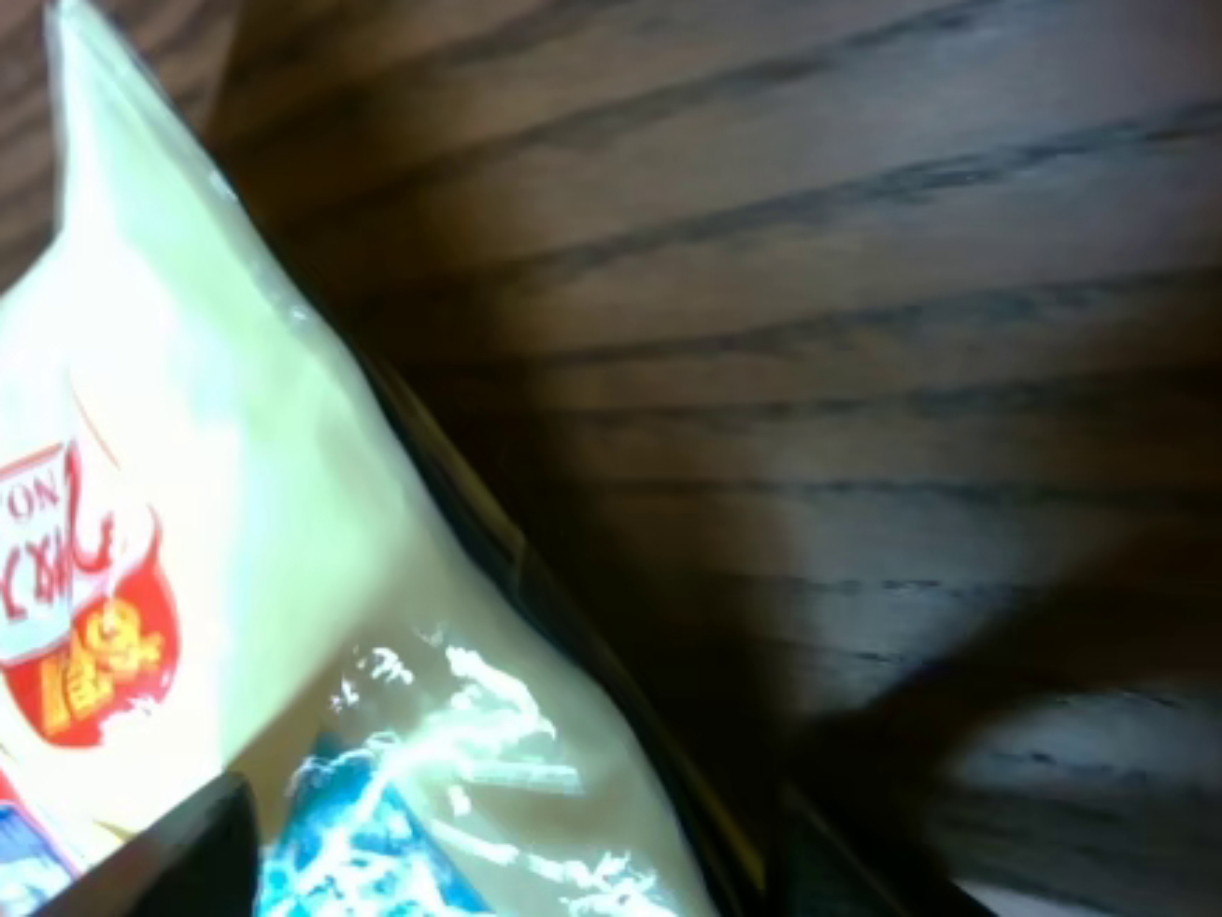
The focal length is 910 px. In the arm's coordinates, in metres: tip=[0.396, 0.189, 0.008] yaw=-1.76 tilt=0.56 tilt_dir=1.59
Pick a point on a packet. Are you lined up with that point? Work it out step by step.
Packet: at (147, 593)
Spot straight below the gripper: (508, 826)
Error right in the image ≈ -0.039 m
Error up in the image ≈ 0.021 m
Image right, in the arm's axes = (cos(yaw), sin(yaw)) = (cos(-1.76), sin(-1.76)) = (-0.188, -0.982)
Image up, in the arm's axes = (-sin(yaw), cos(yaw)) = (0.982, -0.188)
Move = error right × image right + error up × image up = -0.039 × (-0.188, -0.982) + 0.021 × (0.982, -0.188) = (0.028, 0.034) m
New position = tip + move = (0.396, 0.189) + (0.028, 0.034) = (0.424, 0.223) m
Length of the move = √(0.028² + 0.034²) = 0.044 m
Lined up (within 0.02 m)? 0.044 ≥ 0.02, so no
